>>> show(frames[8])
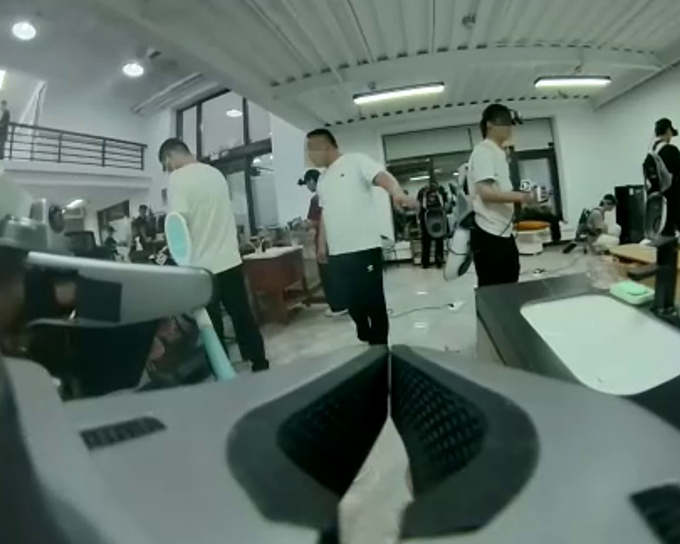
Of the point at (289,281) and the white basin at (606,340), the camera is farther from the point at (289,281).
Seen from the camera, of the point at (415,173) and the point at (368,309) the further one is the point at (415,173).
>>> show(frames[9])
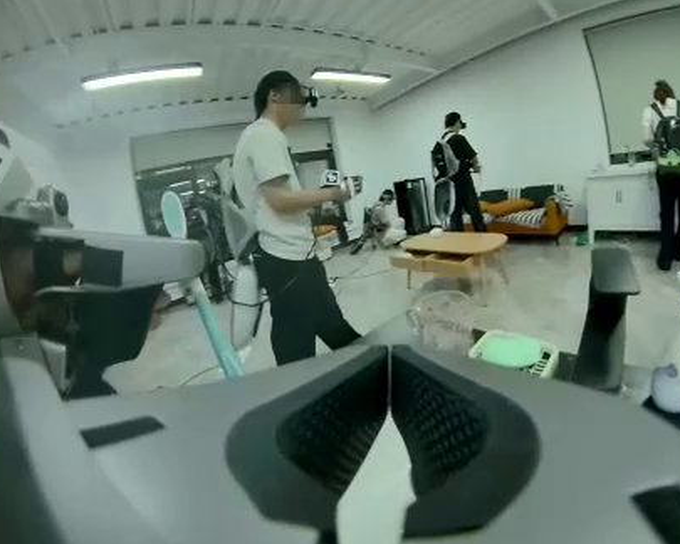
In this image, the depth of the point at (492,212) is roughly 9 feet.
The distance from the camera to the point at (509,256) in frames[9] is 8 feet.
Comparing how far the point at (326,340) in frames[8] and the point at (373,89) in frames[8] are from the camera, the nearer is the point at (326,340) in frames[8].
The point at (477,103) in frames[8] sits 11 feet from the camera.
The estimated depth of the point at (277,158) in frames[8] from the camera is 15 feet.
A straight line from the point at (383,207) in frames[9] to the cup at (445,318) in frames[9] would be 11 feet long.
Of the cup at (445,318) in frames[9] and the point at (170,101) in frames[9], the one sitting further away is the point at (170,101) in frames[9].
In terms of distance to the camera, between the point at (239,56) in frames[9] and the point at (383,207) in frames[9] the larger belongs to the point at (383,207) in frames[9].
